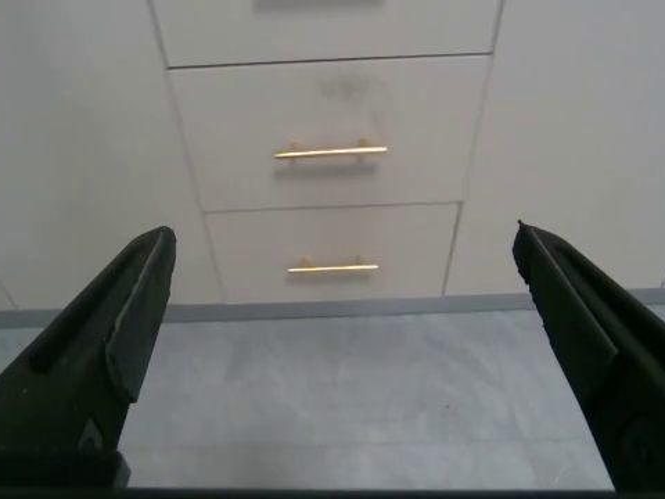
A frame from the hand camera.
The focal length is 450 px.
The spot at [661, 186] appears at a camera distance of 0.717 metres.
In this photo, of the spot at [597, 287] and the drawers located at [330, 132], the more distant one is the drawers located at [330, 132].
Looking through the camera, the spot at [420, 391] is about 0.778 metres away.
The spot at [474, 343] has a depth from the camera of 0.831 metres.
